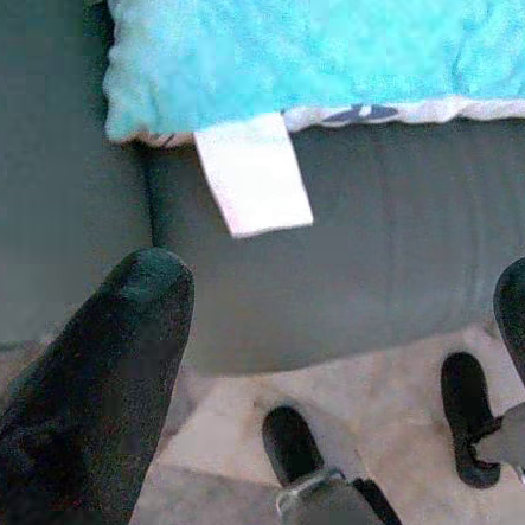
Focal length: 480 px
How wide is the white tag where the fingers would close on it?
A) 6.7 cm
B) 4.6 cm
B) 4.6 cm
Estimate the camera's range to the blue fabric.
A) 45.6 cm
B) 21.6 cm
B) 21.6 cm
